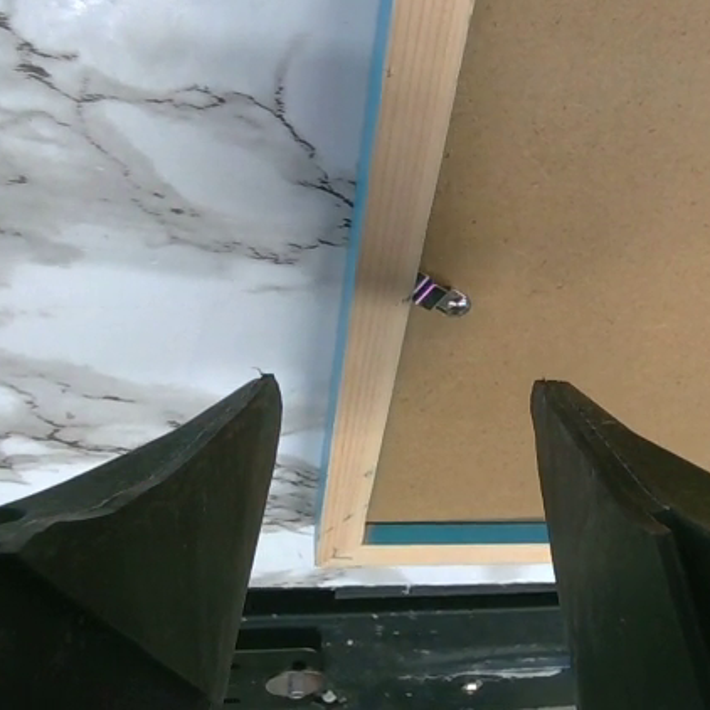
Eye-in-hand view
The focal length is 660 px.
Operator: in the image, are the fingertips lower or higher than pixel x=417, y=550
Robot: The fingertips are higher in the image.
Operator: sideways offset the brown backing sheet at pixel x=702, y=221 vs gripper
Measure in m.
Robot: Maybe 0.076 m to the right.
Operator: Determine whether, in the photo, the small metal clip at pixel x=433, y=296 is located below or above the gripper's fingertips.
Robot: The small metal clip at pixel x=433, y=296 appears above the gripper's fingertips in the photo.
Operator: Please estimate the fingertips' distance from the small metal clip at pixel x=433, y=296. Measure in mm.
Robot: 36 mm in a straight line.
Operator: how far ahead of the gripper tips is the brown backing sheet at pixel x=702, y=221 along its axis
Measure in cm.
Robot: Something like 4.9 cm.
